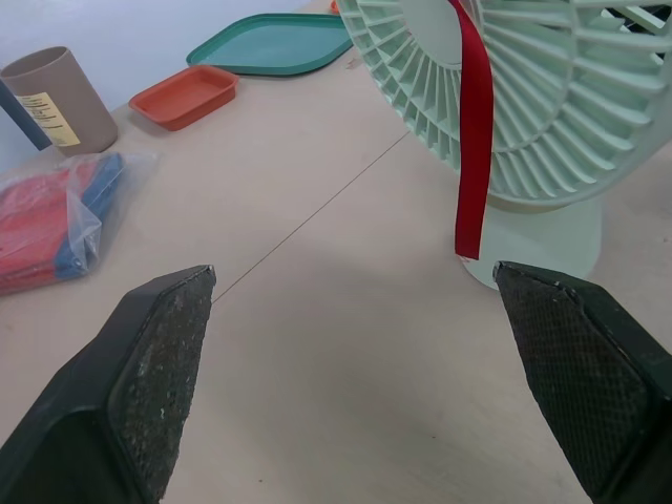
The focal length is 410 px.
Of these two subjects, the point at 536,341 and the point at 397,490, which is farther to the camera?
the point at 397,490

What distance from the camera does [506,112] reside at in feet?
0.468

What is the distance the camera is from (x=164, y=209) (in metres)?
0.361

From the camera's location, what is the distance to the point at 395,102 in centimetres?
20.6

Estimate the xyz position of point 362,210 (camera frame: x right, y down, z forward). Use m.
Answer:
(0.020, -0.029, 0.308)

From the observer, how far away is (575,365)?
0.071 m

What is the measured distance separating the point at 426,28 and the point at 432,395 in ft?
0.539

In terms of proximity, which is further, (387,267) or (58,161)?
(58,161)

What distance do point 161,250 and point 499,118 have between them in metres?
0.267

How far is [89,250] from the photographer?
314 millimetres

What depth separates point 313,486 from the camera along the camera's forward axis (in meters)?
0.183

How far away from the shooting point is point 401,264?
0.263 m

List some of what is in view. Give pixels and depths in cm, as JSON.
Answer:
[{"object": "red ribbon", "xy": [473, 138], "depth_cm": 14.8}]

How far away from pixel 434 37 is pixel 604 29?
71 millimetres

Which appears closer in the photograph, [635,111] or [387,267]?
[635,111]

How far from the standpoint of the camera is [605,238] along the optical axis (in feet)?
0.802

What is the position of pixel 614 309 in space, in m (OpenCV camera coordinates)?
(0.047, 0.010, 0.069)

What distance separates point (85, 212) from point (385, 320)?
0.812ft
